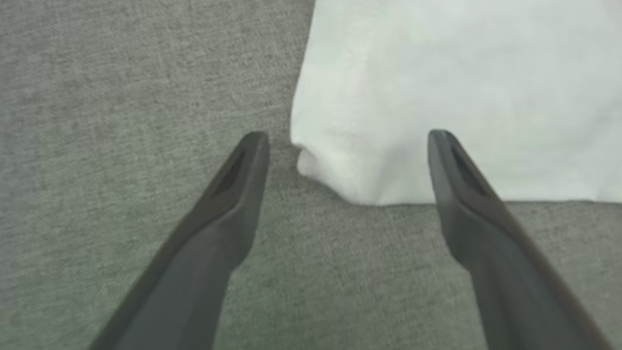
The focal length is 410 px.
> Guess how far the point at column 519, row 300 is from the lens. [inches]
The point at column 519, row 300 is at a depth of 2.6 inches.
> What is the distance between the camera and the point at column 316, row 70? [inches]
From the lens, the point at column 316, row 70 is about 4.5 inches away.
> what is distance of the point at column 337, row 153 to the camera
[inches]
Looking through the camera, the point at column 337, row 153 is about 4.5 inches away.
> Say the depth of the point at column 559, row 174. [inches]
Seen from the camera, the point at column 559, row 174 lies at a depth of 4.8 inches.
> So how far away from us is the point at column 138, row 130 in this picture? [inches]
The point at column 138, row 130 appears at a camera distance of 4.5 inches.
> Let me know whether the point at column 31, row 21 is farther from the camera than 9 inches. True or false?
false
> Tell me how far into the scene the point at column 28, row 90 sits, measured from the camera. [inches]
The point at column 28, row 90 has a depth from the camera of 4.5 inches.
